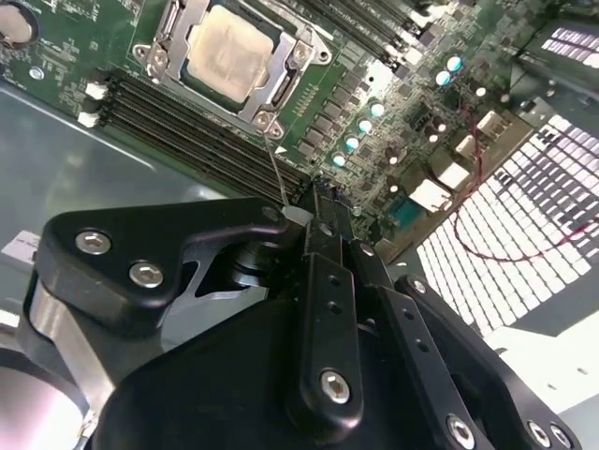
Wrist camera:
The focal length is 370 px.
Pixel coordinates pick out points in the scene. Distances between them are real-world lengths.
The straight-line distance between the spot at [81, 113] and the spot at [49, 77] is 3.4 cm.
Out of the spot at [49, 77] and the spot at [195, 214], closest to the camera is the spot at [195, 214].
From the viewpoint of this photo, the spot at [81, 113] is 22.6 cm away.
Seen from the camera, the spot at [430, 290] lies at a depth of 11.8 cm.
